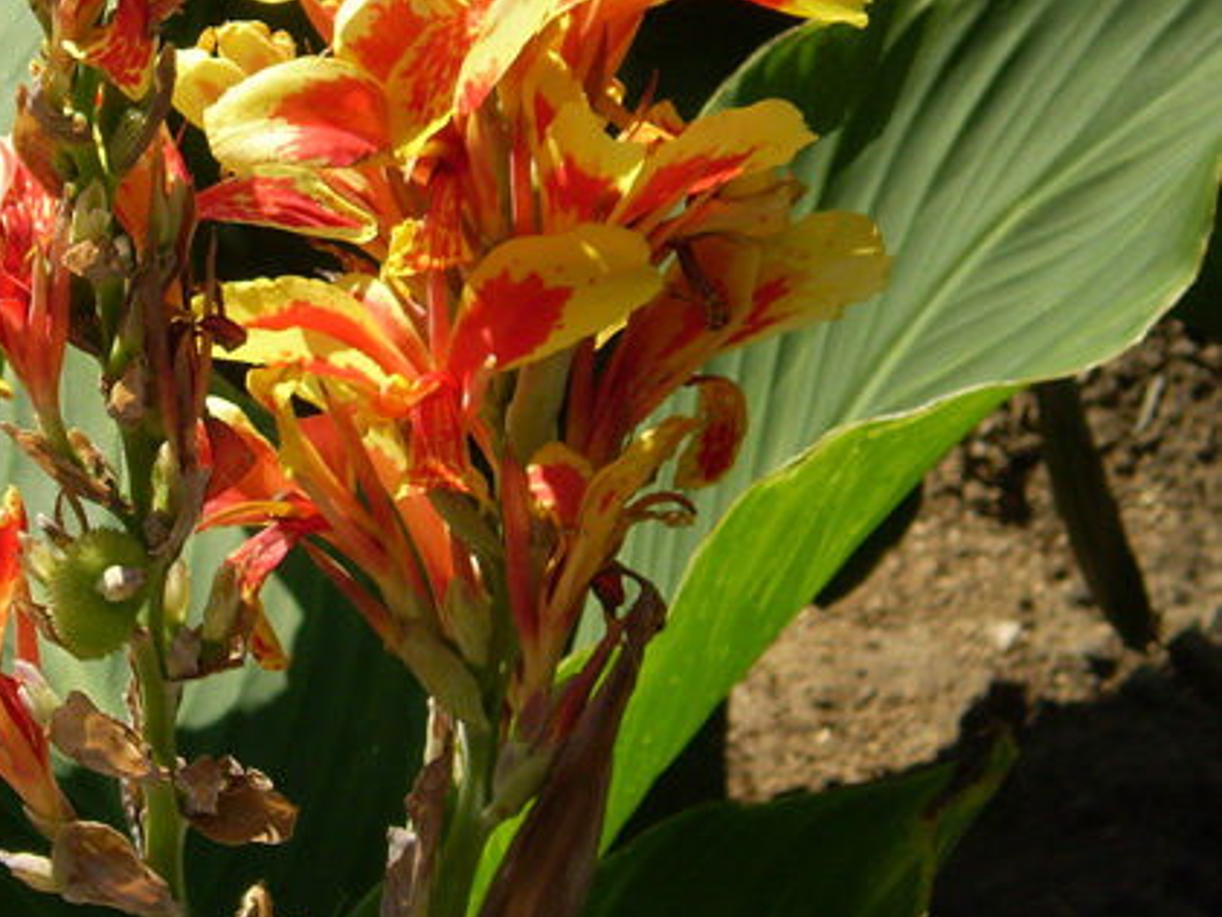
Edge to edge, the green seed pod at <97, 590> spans 0.026 m.
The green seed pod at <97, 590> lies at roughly 0.707 m from the camera.
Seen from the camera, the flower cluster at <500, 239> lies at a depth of 0.725 m.
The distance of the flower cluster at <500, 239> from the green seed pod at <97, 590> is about 0.109 m.
